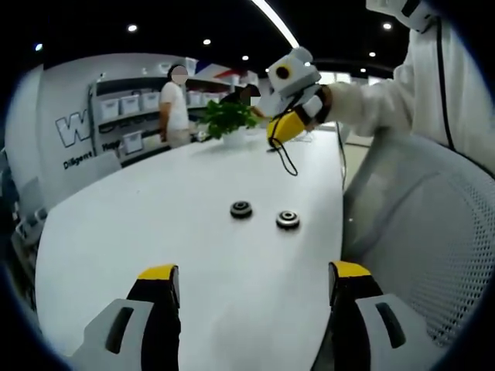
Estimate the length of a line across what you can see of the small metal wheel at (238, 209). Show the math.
Actual size ≈ 4.0 cm
Opposite edges: (230, 209), (251, 209)
Size in the image = 251 - 230 = 21 px
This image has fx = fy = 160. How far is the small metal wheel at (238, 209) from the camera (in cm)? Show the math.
Depth = focal length · actual size / size in the image = 160 · 4.0 / 21 = 30.5 cm
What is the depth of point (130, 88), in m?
1.630
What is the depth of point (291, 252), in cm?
22.7
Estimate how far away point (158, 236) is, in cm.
26.8
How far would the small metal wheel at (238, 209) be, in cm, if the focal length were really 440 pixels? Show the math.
Depth = focal length · actual size / size in the image = 440 · 4.0 / 21 = 83.8 cm
